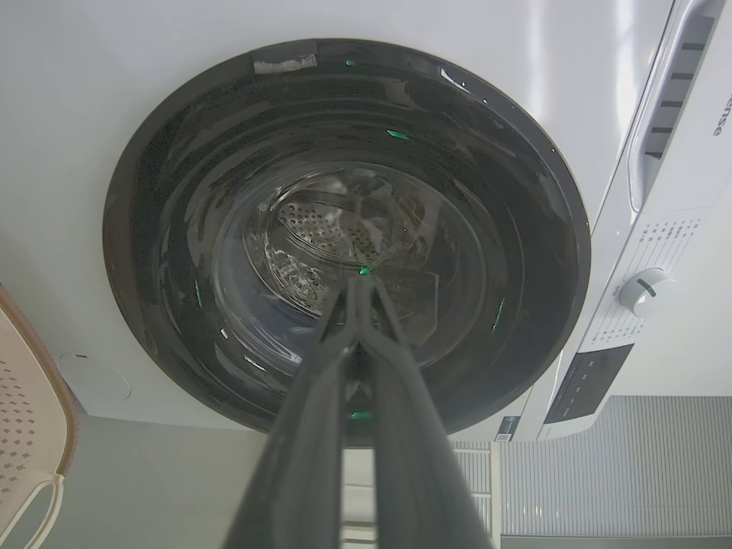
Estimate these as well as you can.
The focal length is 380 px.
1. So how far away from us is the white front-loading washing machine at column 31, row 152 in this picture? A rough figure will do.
362 millimeters
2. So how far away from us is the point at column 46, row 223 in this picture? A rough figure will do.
411 millimeters
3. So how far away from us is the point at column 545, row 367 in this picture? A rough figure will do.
436 millimeters
